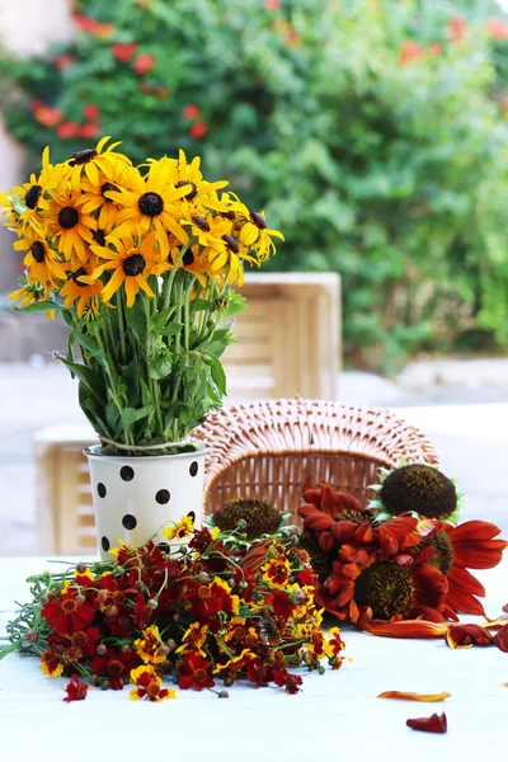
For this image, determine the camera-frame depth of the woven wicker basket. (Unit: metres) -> Its depth is about 2.02 m.
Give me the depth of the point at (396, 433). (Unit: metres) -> I'd estimate 2.00 m.
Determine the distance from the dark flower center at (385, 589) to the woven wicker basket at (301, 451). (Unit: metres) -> 0.54 m
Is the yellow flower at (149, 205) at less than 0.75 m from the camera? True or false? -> false
